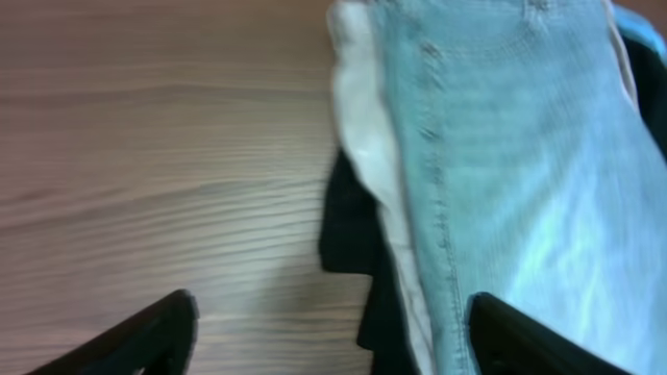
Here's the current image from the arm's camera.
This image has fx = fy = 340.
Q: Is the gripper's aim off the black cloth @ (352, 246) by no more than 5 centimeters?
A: no
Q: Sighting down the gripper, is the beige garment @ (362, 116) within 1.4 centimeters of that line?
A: no
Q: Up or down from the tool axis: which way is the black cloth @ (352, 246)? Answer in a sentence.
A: To aim directly at the black cloth @ (352, 246), the end effector must shift, in its own frame, down.
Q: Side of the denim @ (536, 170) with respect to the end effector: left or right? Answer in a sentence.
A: To line up with the denim @ (536, 170), the gripper must shift right.
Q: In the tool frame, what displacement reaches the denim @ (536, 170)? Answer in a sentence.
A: The hand-frame displacement from the fingertips to the denim @ (536, 170) is 16.2 centimeters to the right, 2.8 centimeters down and 17.8 centimeters forward.
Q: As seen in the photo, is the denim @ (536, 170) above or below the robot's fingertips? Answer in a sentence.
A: In the photo, the denim @ (536, 170) is above the robot's fingertips.
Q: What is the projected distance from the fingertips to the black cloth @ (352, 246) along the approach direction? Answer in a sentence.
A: Moving straight along its axis, the tool tip reaches the level of the black cloth @ (352, 246) after 18.8 centimeters.
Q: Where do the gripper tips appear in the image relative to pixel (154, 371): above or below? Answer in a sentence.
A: In the image, the gripper tips are above pixel (154, 371).
